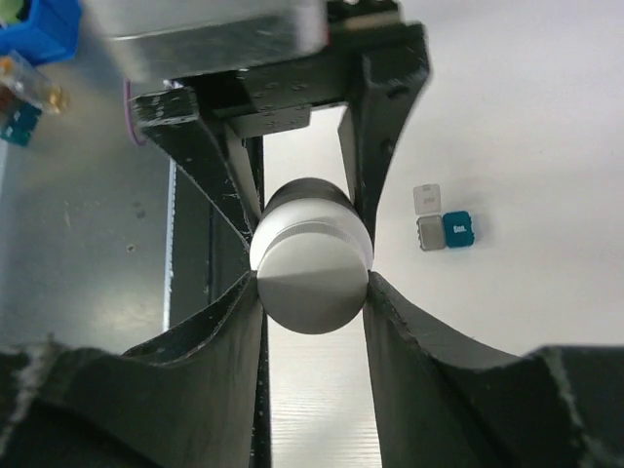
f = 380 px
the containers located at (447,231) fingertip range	31.1cm.
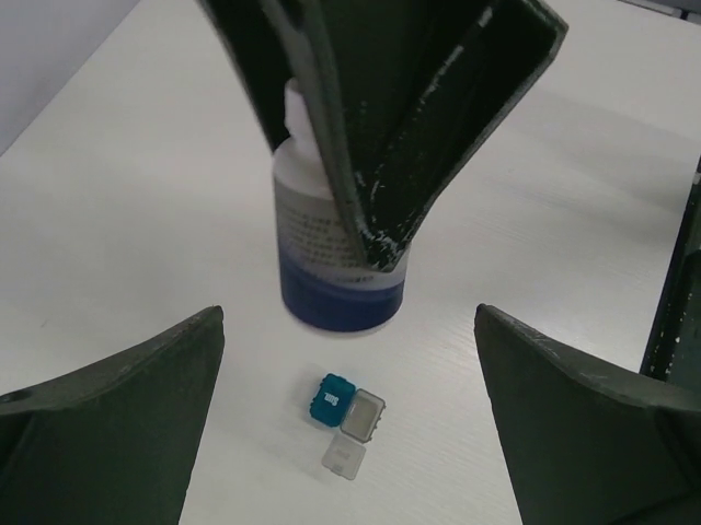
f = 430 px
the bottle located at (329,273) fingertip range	1.7cm.
